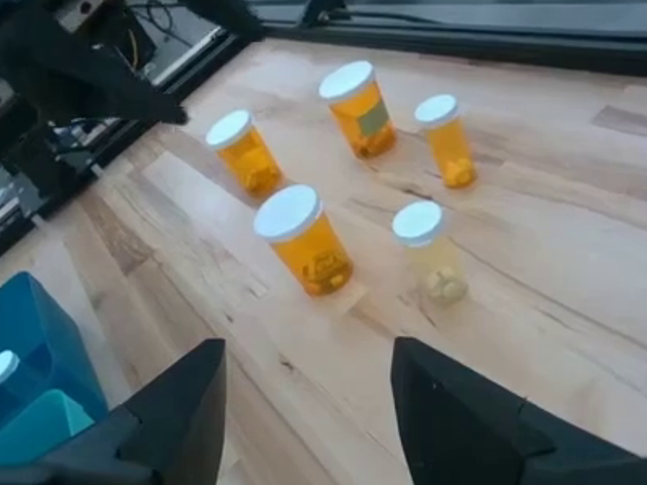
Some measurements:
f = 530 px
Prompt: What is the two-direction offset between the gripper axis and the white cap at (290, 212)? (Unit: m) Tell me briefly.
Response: The gripper should go 0.009 meters right and 0.025 meters down.

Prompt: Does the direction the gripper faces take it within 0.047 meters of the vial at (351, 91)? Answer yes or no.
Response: No.

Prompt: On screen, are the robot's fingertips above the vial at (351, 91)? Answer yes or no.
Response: No.

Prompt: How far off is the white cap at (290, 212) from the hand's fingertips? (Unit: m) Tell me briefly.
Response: Approximately 0.233 meters.

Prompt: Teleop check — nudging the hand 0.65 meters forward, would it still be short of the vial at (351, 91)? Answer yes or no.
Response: No.

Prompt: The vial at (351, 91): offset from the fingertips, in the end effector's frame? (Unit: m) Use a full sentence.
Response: The gripper should go 0.060 meters right, 0.046 meters up and 0.328 meters forward.

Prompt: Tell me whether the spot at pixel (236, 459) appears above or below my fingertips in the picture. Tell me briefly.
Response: The spot at pixel (236, 459) appears below the fingertips in the picture.

